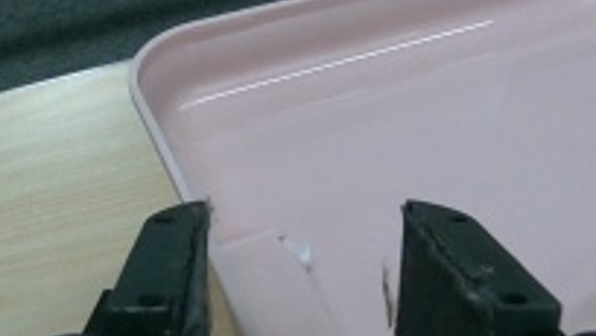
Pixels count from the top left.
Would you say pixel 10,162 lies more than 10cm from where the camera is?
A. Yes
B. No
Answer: A
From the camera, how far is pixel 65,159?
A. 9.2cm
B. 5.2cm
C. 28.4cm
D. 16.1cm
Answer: C
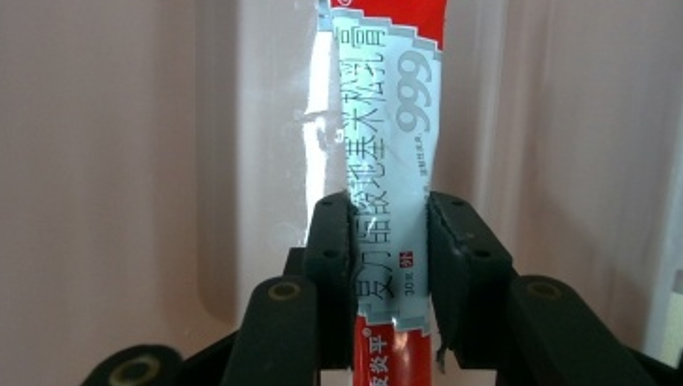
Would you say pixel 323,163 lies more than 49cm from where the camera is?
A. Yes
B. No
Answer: B
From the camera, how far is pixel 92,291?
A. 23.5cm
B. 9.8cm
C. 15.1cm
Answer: C
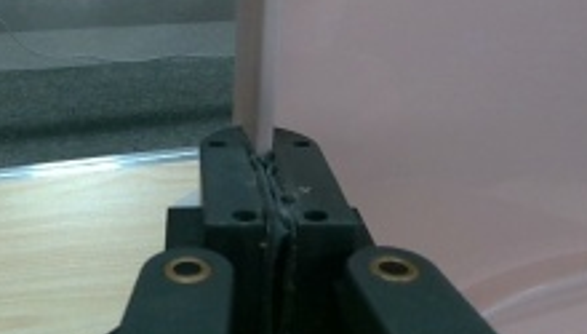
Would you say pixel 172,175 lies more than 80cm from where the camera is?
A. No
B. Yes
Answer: A
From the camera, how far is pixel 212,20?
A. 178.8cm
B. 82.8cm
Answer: A
